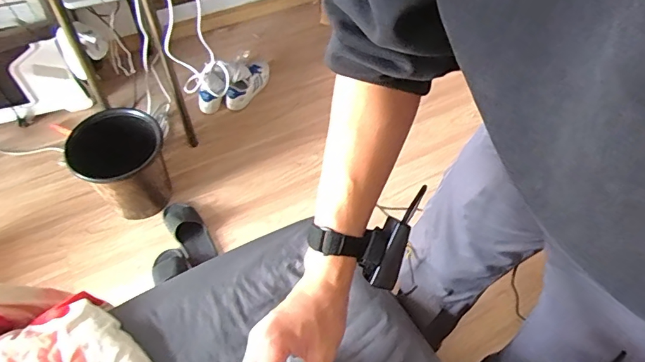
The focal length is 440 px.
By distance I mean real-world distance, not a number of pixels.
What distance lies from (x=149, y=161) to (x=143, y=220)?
0.29 meters

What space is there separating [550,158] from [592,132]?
7.2 centimetres

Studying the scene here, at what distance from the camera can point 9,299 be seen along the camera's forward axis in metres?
0.87

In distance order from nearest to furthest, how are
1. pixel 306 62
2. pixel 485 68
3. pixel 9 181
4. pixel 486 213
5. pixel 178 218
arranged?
pixel 485 68 < pixel 486 213 < pixel 178 218 < pixel 9 181 < pixel 306 62

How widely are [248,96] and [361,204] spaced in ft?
4.54

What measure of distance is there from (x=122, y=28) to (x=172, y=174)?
2.036 ft

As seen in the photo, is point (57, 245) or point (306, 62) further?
point (306, 62)

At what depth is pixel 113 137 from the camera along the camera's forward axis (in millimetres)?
1410

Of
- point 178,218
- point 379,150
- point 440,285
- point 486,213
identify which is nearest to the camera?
point 379,150

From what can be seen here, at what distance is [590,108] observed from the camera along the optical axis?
238 millimetres

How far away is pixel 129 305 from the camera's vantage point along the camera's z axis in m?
0.88

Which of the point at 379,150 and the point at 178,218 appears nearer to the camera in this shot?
the point at 379,150

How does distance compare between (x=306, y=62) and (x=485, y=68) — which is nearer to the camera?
(x=485, y=68)

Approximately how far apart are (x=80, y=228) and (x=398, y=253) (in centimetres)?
131.3

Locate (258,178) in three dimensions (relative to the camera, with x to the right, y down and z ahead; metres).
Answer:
(-0.225, -0.008, 1.557)

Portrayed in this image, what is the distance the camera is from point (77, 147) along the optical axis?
1.32 metres

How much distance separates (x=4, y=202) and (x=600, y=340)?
169.1cm

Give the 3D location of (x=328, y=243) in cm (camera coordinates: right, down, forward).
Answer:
(0.6, 6.0, 42.0)

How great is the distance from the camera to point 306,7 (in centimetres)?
205.2

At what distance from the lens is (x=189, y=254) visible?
137.4 centimetres

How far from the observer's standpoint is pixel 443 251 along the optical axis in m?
0.79

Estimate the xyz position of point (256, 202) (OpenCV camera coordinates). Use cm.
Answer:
(-22.5, 7.2, 150.8)

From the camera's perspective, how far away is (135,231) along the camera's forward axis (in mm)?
1421
